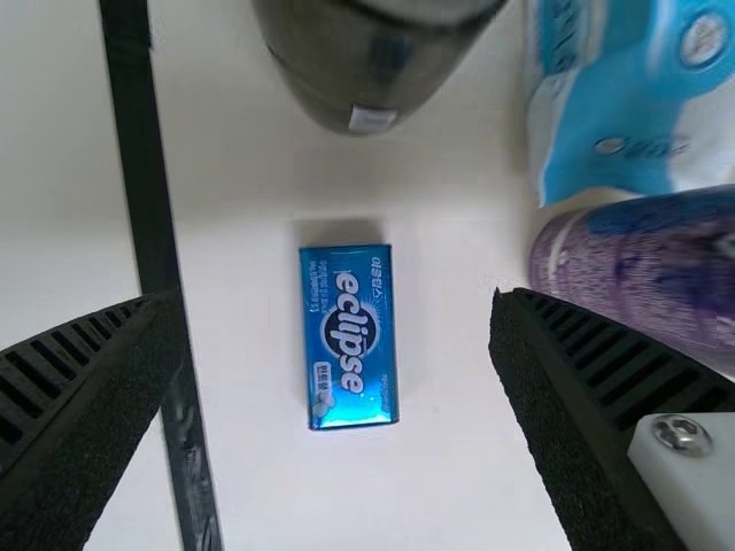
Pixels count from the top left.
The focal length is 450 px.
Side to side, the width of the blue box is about 3.7 cm.
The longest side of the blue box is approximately 7.5 cm.
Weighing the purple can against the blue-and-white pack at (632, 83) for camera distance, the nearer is the purple can.
